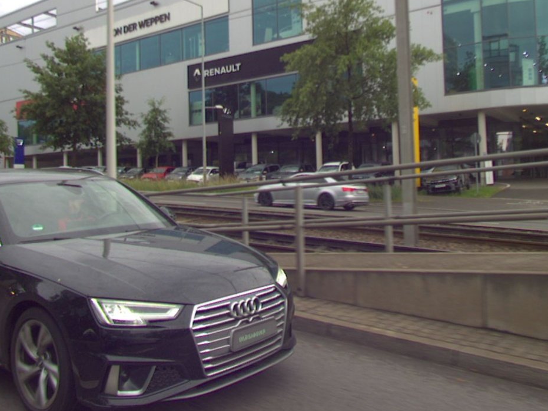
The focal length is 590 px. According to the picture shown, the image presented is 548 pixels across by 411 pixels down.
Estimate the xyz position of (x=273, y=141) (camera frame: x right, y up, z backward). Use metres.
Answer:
(-0.05, 5.95, -55.91)

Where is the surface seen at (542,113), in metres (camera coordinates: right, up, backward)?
(19.62, 6.54, -43.36)

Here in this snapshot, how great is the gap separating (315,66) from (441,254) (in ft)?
60.9

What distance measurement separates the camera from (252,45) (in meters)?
45.5

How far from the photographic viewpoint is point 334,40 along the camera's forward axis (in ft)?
94.0

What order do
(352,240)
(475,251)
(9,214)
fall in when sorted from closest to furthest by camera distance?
1. (9,214)
2. (475,251)
3. (352,240)

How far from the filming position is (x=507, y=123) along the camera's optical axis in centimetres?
4401

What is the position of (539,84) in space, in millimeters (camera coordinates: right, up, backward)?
(15199, 6749, -33774)

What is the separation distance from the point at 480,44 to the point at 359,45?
1166cm

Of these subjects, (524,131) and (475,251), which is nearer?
(475,251)

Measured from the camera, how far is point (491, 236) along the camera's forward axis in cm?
1290

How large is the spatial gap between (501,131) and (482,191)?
2079 centimetres

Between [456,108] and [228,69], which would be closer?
[456,108]

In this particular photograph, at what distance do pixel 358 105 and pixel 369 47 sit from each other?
2.69 meters

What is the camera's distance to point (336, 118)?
29667 millimetres

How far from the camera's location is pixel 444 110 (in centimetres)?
3641

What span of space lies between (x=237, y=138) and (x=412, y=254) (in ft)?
148

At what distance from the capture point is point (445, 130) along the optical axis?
4599cm

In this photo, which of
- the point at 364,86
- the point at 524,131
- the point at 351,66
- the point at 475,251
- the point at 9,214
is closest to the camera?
the point at 9,214

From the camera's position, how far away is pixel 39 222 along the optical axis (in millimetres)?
5726

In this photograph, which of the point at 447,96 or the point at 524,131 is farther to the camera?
the point at 524,131

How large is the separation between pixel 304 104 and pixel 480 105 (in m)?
13.9

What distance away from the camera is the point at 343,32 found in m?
26.9
